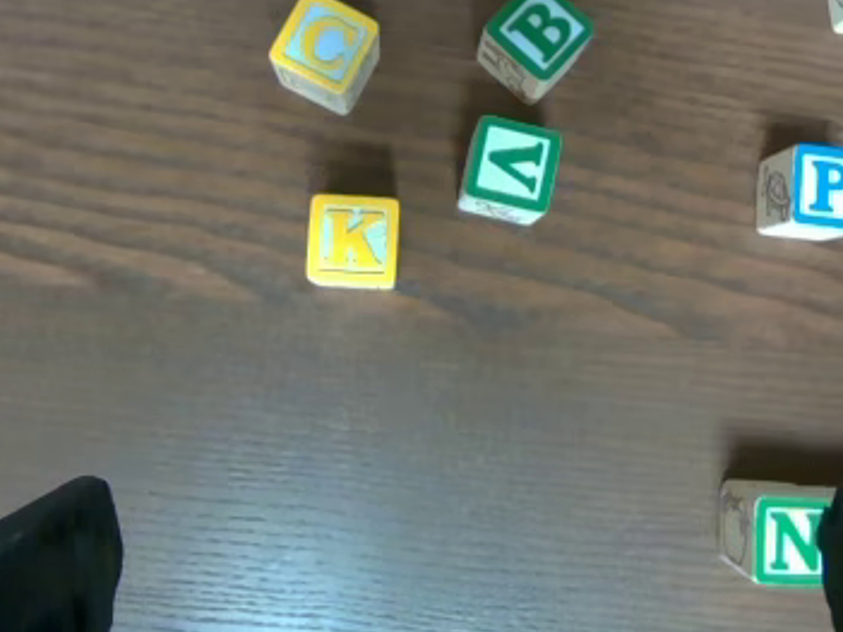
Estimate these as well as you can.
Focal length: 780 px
Measure the width of the yellow-topped cube at (327, 42) from the image. Write numbers in words.
thirty-four millimetres
Report the depth value at the yellow-topped cube at (327, 42). Write numbers in words.
two hundred seventy-four millimetres
